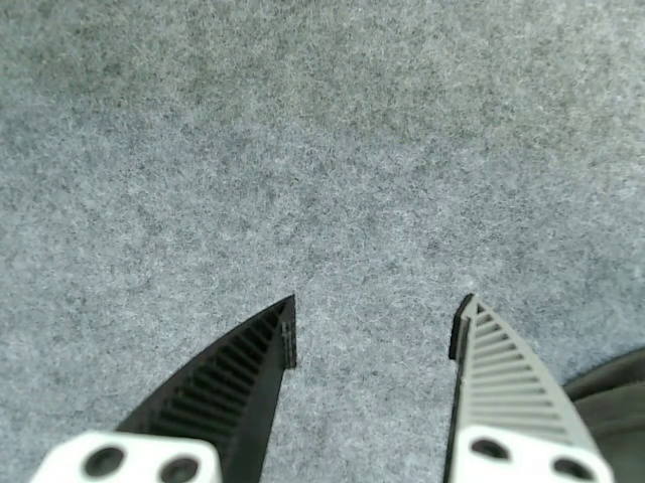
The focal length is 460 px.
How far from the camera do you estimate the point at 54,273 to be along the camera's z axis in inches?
6.60

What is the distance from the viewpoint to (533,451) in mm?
72

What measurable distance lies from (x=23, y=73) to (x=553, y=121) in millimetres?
178

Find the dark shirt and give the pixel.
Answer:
[615,387]

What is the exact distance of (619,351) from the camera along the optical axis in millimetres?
171

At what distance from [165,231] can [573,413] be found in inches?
5.30

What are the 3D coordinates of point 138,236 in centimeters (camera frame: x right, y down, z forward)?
(-6.4, 0.0, 16.6)

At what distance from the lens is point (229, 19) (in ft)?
0.49

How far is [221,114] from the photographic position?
0.16 metres

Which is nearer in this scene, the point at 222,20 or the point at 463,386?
the point at 463,386

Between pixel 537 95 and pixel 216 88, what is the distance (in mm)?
108

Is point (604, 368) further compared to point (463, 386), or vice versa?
point (604, 368)

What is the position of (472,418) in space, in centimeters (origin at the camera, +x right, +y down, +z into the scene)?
(2.8, 3.2, 8.2)

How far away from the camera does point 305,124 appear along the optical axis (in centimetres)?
15.8

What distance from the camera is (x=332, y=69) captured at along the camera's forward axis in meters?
0.15

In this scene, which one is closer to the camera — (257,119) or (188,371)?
(188,371)

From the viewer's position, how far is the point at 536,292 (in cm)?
16.7

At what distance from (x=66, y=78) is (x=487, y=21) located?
14.0 cm
